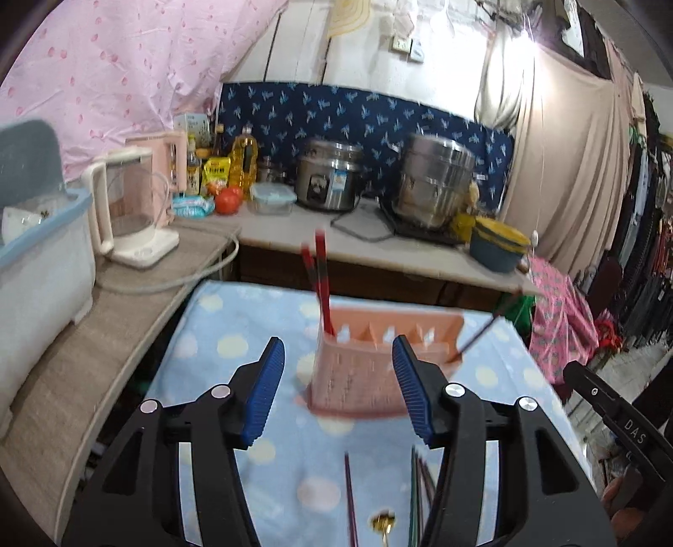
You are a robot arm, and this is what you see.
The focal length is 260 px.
Estimate the distance between the camera and point [374, 491]. I need it in cm. Digits only.
21.9
What's the camera depth reading for point [459, 333] in cm? Digits only.
31.5
I want to know how far point [264, 225] is from point [239, 322]. I need it in cm. Digits only.
39.2
Please tell me the depth of point [264, 225] as seen from the camera. I need it in cm. Digits only.
74.5
Which of these is closer to the viewer: point [239, 322] or point [300, 105]?
point [239, 322]
Depth reading at point [419, 343] in cm? Digits only.
30.3
What distance is point [451, 184] from the camera at in cm? Digits only.
78.6
distance point [374, 491] and point [451, 184]
I need it in cm. Digits only.
86.5
